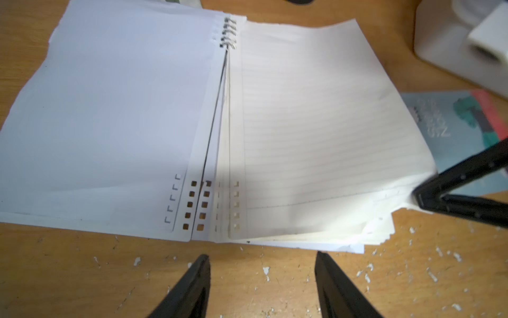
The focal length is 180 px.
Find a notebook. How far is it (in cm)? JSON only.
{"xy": [196, 124], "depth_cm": 19.8}
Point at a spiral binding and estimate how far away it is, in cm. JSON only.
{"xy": [228, 41], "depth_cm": 23.8}
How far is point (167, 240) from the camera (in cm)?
16.4
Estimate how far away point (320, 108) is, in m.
0.218
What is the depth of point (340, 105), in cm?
21.9
